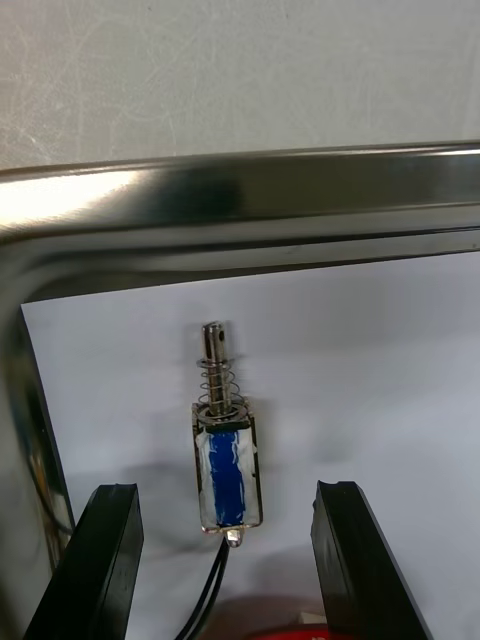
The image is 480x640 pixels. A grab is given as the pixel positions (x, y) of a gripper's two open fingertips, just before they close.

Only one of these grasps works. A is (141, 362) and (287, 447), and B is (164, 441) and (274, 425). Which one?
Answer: B

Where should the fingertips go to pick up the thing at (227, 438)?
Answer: [[146, 436], [289, 410]]

